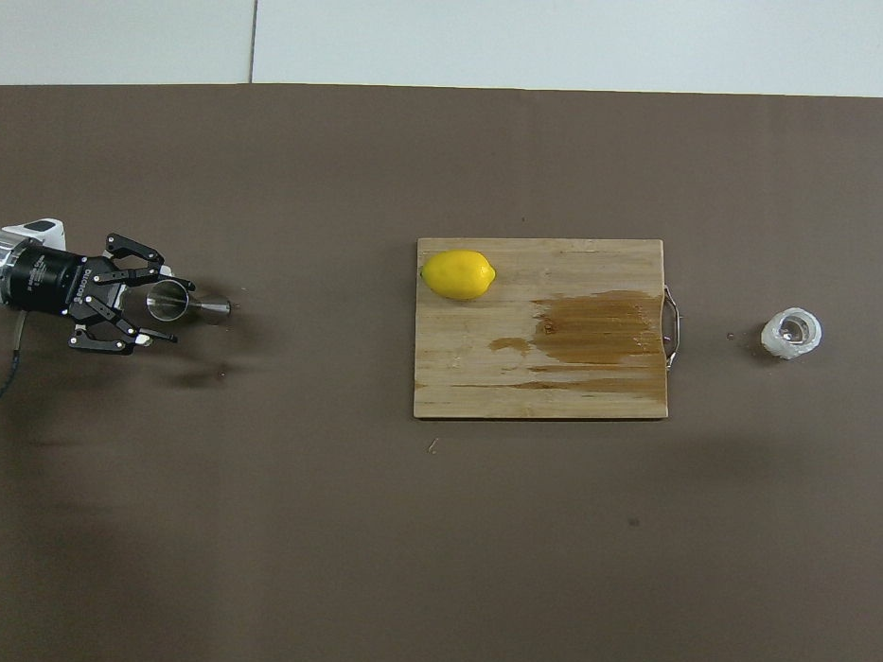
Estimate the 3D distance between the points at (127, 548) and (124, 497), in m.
0.064
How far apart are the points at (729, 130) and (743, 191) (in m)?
0.092
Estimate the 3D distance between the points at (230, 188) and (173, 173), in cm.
8.6
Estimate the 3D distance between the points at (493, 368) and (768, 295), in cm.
39.1
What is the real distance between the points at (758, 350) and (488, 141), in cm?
47.6
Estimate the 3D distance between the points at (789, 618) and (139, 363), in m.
0.916
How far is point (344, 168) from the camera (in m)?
0.914
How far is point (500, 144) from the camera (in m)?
0.923
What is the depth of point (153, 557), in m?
0.823
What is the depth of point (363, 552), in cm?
83.9
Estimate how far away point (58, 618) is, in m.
0.815
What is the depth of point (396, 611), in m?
0.827
